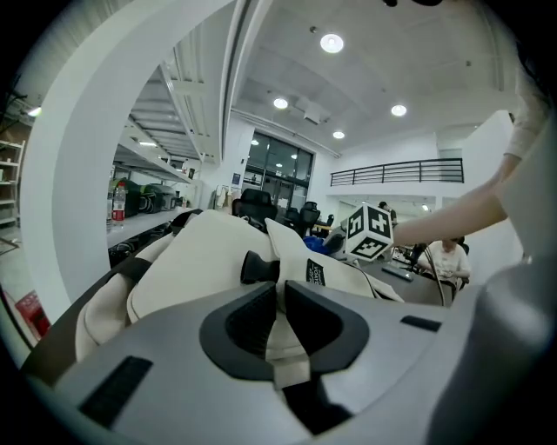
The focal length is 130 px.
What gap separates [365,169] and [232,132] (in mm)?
6061

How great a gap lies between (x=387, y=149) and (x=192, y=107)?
669.1cm

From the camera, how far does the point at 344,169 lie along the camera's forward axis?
6149mm

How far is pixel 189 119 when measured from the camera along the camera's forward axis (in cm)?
209.9

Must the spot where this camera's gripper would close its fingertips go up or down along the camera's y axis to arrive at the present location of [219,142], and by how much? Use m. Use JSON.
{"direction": "up", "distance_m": 1.969}

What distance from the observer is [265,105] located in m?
4.790

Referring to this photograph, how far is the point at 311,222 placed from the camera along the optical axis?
241.0cm

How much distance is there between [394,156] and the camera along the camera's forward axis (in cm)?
391.2

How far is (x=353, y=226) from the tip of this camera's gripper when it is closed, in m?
0.185

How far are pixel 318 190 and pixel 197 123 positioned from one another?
19.114ft

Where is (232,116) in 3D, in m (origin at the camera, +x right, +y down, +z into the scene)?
(-2.005, -4.420, 4.723)

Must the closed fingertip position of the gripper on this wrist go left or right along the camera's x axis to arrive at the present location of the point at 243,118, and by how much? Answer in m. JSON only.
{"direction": "left", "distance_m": 1.537}

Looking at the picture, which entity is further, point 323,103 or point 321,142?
point 321,142

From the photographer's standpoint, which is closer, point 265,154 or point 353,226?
point 353,226

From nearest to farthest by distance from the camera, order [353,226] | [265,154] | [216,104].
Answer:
[353,226] → [216,104] → [265,154]

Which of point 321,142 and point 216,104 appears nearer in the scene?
point 216,104

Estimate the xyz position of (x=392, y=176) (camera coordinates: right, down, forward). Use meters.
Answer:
(4.397, -1.613, 3.982)

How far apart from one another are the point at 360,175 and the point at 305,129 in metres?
3.425

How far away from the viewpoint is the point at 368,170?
495.4cm

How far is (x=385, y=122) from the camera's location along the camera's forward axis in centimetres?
377.4

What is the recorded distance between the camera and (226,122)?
2.374 metres

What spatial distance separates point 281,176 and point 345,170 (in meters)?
3.279

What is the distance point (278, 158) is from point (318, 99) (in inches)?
123.51

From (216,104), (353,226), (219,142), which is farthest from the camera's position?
(219,142)

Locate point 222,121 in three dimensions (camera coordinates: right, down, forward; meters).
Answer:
(-1.184, -2.034, 2.263)

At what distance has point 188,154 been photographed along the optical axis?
5.409 feet

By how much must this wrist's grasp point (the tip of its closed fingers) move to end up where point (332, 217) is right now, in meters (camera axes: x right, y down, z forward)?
(1.777, -0.054, 4.028)
